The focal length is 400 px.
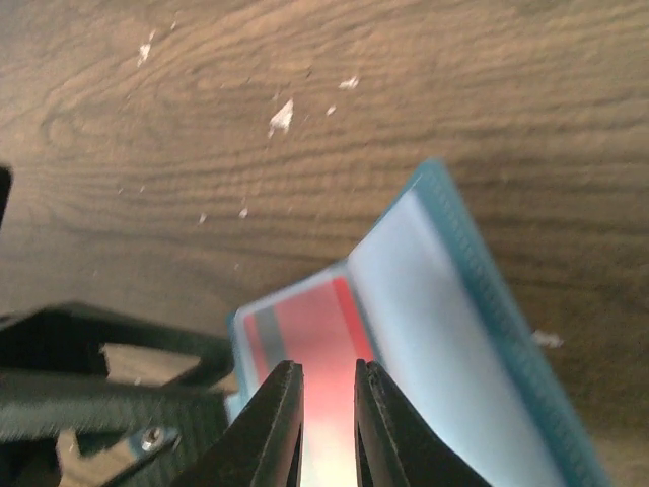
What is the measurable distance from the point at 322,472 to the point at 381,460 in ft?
0.349

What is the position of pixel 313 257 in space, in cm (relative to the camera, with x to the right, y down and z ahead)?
(-0.4, 0.7, 19.7)

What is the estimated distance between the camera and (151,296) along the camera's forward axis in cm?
25.3

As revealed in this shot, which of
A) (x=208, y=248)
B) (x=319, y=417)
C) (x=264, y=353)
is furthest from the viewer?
(x=208, y=248)

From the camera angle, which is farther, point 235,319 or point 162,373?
point 162,373

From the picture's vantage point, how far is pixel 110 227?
0.947ft

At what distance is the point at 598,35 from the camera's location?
150 mm

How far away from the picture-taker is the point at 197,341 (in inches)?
6.69

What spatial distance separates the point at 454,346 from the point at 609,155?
93mm

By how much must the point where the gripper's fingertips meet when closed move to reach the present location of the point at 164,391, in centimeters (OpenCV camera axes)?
(-4.8, 0.9, 2.1)

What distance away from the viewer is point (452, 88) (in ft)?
0.576

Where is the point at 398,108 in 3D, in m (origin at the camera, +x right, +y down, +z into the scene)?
(0.036, -0.064, 0.188)

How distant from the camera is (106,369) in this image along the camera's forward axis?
0.175 metres

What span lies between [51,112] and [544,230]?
1.389ft

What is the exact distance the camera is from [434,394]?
5.03 inches

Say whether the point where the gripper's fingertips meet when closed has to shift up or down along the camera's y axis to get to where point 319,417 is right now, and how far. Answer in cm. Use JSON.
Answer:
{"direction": "down", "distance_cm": 3.7}

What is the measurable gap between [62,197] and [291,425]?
0.341 meters

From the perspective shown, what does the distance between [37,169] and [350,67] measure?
0.323 m

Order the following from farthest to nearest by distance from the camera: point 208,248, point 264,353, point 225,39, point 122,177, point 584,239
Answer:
point 122,177
point 225,39
point 208,248
point 264,353
point 584,239

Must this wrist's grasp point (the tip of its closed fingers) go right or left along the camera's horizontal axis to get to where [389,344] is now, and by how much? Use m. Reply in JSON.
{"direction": "right", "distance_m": 0.024}

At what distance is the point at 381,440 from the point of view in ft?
0.207

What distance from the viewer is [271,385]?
0.078 m

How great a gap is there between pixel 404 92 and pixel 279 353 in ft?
0.442

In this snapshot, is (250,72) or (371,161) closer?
(371,161)

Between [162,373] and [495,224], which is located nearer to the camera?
[495,224]

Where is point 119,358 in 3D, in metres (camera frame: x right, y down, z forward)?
(-0.134, 0.076, 0.259)

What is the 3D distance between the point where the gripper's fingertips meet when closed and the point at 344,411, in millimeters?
70
